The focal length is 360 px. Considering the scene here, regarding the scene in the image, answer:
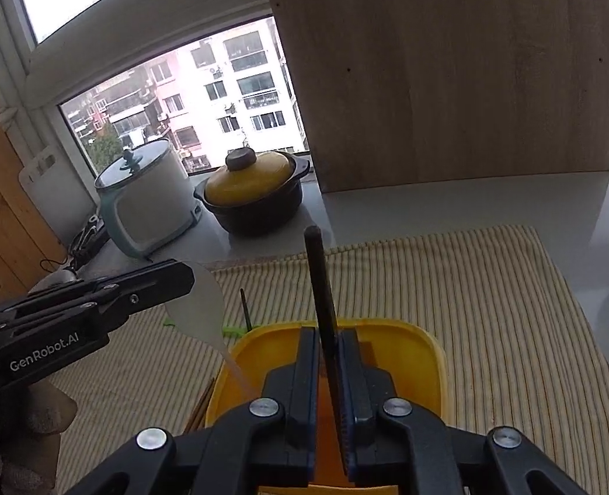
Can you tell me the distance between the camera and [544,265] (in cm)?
37.2

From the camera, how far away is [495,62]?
41.9 centimetres

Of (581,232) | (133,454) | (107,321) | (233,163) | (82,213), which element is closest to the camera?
(133,454)

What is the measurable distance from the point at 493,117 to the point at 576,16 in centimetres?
23.0

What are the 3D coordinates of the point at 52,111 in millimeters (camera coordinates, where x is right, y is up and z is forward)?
(-613, 323, 663)

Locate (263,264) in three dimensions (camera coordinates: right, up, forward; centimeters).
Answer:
(-5.8, -2.4, 50.7)

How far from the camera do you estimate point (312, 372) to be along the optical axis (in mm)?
98

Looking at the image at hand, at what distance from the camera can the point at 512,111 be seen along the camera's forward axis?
0.459 meters

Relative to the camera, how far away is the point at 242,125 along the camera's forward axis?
26.80 inches

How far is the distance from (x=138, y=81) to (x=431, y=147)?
0.593m

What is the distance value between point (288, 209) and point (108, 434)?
419 millimetres

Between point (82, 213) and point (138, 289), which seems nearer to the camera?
point (138, 289)

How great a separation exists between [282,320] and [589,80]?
0.589 meters

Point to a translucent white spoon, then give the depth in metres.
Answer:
(202, 303), 0.215 metres

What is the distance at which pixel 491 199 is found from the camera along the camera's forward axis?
1.631 ft

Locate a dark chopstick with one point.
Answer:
(320, 286)

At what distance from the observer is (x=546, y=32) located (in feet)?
1.195

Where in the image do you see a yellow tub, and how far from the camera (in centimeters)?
[397, 351], 23.5 centimeters

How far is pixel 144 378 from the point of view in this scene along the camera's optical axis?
0.410 metres

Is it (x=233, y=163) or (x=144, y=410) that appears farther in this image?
(x=233, y=163)
